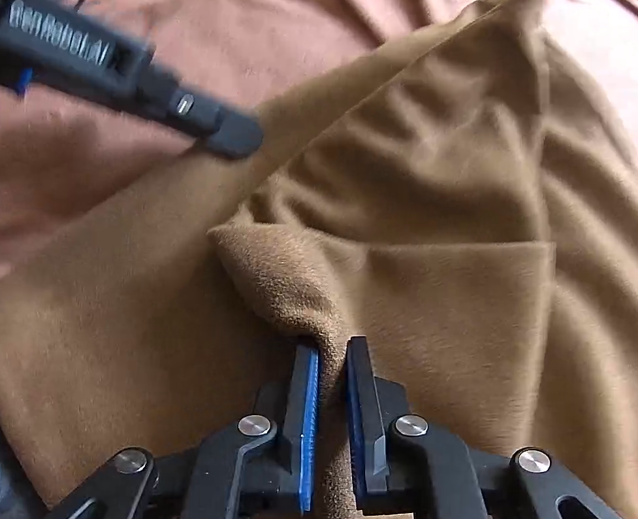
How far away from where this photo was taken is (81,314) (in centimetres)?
14.6

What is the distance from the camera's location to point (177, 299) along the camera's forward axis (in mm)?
149

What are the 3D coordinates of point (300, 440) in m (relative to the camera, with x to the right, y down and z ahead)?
(-0.004, 0.036, 0.078)

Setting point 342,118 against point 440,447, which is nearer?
point 440,447

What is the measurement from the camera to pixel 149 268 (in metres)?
0.15

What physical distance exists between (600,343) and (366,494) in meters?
0.13

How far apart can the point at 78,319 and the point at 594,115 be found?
260 millimetres

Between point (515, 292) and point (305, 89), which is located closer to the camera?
point (515, 292)

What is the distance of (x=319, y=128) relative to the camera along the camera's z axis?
17.8 cm

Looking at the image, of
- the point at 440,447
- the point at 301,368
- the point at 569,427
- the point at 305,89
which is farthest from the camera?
the point at 305,89

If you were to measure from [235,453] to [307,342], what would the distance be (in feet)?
0.15

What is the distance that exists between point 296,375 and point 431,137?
0.11 metres

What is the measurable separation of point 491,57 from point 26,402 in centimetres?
25.1

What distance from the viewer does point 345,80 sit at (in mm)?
185

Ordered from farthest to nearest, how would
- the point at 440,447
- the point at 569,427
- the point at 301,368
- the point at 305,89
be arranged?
the point at 305,89, the point at 569,427, the point at 301,368, the point at 440,447

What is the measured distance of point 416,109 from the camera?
164mm

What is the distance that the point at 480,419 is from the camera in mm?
112

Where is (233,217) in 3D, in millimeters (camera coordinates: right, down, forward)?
(-33, -16, 157)

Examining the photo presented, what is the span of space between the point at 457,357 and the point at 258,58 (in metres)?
0.19

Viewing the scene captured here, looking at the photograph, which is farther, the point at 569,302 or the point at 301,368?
the point at 569,302

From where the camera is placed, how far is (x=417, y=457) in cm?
7.2

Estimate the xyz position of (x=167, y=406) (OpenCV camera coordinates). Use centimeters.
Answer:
(-5.4, 5.2, 13.6)

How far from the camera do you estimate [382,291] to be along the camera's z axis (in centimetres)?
13.7
